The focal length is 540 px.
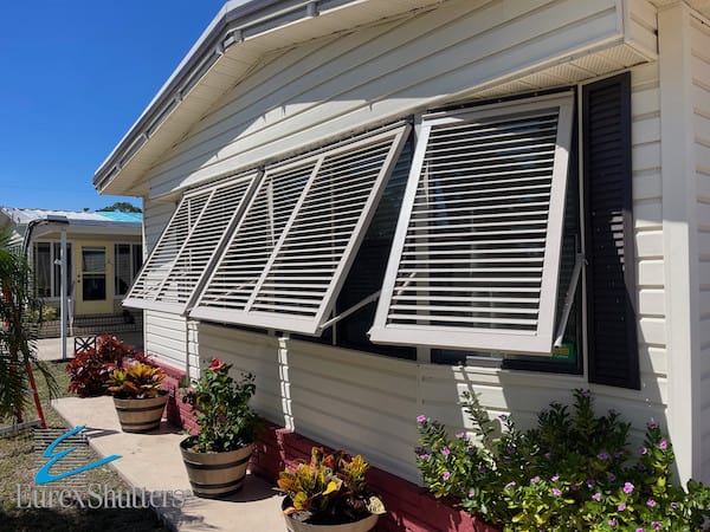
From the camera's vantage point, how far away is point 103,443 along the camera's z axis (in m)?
6.12

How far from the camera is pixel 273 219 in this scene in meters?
4.80

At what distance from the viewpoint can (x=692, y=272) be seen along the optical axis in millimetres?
2682

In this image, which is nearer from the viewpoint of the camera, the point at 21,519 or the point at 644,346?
the point at 644,346

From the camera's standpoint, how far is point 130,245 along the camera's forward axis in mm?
17219

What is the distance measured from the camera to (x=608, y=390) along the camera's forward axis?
9.53ft

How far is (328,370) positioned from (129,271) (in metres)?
14.5

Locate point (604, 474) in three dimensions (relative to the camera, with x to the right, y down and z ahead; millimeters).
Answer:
(1223, 1026, 2643)

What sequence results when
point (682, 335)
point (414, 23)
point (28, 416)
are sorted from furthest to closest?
point (28, 416) > point (414, 23) > point (682, 335)

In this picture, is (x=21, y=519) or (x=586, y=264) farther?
(x=21, y=519)

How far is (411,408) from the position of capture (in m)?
3.79

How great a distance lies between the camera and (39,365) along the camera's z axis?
5969 mm

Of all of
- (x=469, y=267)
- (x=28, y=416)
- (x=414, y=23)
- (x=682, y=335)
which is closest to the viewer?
(x=682, y=335)

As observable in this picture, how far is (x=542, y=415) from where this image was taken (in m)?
3.03

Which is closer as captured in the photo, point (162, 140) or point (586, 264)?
point (586, 264)

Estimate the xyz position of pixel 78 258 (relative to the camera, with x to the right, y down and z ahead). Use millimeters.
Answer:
(-8401, -234, 16359)

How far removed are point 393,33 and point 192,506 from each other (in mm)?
4110

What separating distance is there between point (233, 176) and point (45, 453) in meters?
3.70

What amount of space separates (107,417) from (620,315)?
6.71m

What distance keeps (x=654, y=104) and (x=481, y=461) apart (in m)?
2.16

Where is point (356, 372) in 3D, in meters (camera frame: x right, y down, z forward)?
(0.01, 0.85, 4.29)

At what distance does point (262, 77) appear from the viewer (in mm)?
5598

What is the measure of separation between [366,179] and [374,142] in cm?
30
